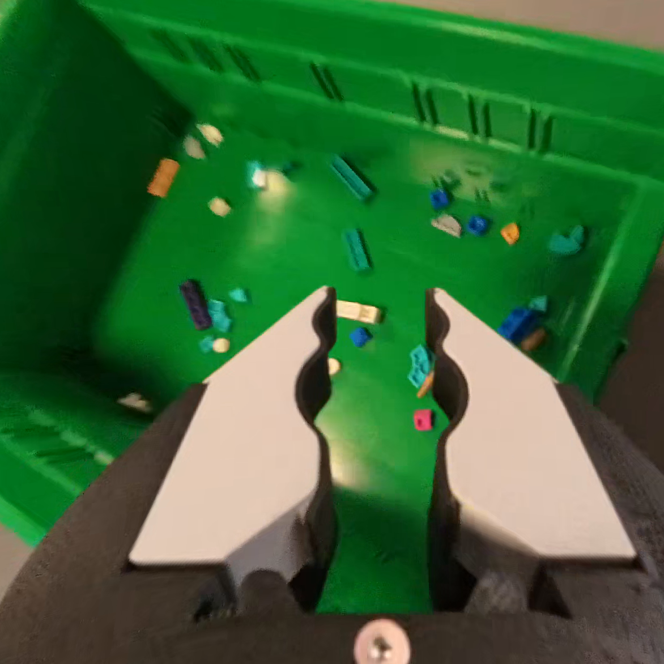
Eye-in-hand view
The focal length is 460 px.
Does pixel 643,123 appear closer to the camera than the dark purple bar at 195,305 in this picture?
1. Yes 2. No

1. Yes

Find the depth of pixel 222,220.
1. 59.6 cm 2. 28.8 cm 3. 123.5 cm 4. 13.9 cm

2. 28.8 cm

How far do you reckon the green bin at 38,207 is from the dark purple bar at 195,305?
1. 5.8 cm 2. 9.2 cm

2. 9.2 cm

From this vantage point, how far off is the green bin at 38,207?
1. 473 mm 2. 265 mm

2. 265 mm

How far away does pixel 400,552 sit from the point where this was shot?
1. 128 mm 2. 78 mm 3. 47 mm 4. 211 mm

4. 211 mm

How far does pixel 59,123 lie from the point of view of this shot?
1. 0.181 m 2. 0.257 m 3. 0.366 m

2. 0.257 m

